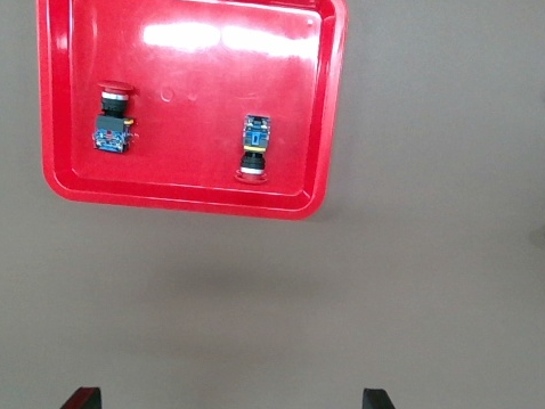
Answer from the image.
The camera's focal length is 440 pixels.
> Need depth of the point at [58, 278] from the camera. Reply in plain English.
Estimated at 566 millimetres.
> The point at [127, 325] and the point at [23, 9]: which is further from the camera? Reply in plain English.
That would be the point at [127, 325].
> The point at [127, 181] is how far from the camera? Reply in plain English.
Estimated at 542 millimetres.
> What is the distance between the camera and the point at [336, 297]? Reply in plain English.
I'd say 588 millimetres.
